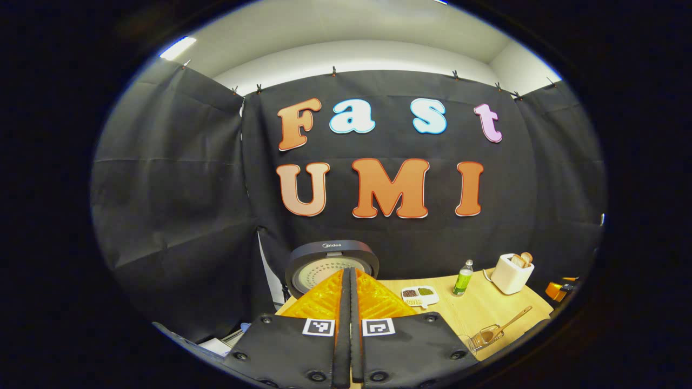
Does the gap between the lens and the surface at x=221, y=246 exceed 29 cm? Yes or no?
Yes.
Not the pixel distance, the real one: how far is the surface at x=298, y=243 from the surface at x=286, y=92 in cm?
109.8 cm.
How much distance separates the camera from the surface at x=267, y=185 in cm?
98.0 cm.
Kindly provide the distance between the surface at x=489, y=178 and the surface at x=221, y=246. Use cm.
145.8 cm.
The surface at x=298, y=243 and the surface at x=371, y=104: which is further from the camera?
The surface at x=298, y=243.
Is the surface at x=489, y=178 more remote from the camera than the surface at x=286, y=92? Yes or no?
No.
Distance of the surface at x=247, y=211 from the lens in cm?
93.6 cm.
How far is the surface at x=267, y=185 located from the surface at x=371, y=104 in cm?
79.7 cm.
